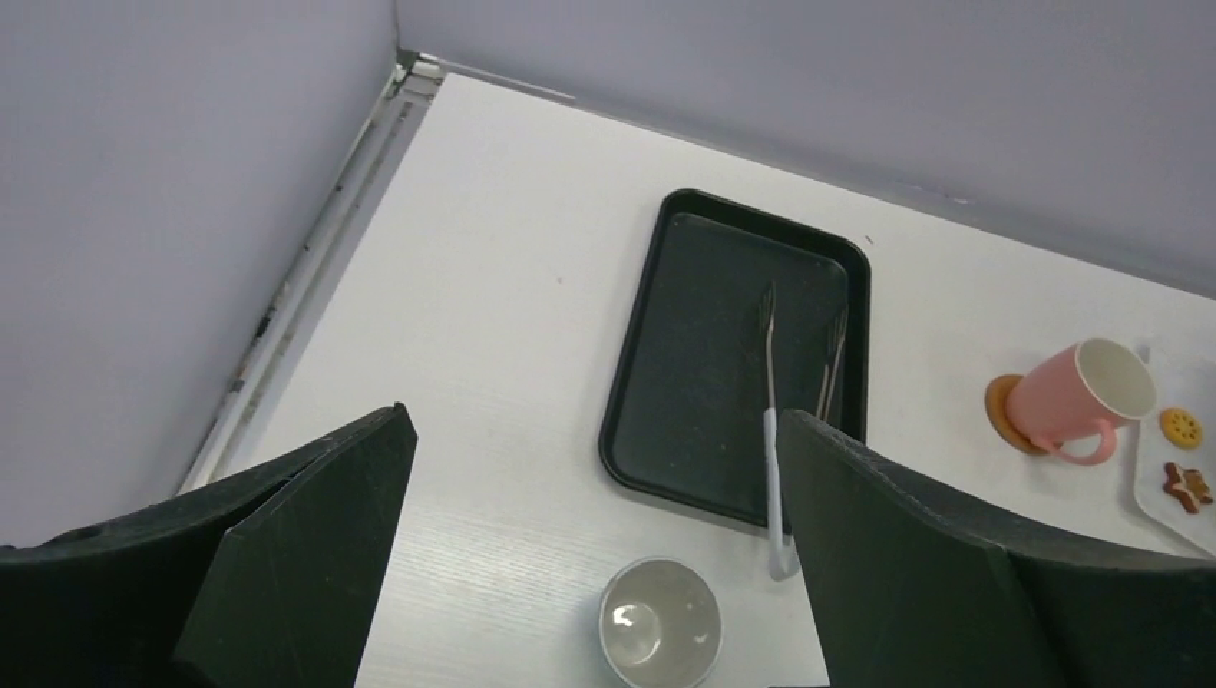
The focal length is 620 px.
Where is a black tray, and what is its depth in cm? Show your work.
Location: (681, 433)
Endpoints: (626, 330), (864, 395)
Size in the image = sqrt((864 - 626)^2 + (395 - 330)^2) = 247 px
True size: about 24.0 cm
Depth = focal length * true size / size in the image = 620 * 24.0 / 247 = 60.2 cm
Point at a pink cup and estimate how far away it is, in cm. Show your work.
Location: (1087, 393)
Endpoints: (1039, 446), (1129, 349)
Size in the image = sqrt((1129 - 1039)^2 + (446 - 349)^2) = 132 px
True size: about 11.7 cm
Depth = focal length * true size / size in the image = 620 * 11.7 / 132 = 55.0 cm
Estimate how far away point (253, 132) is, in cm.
49.6
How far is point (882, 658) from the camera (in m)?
0.09
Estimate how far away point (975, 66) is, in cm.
65.2
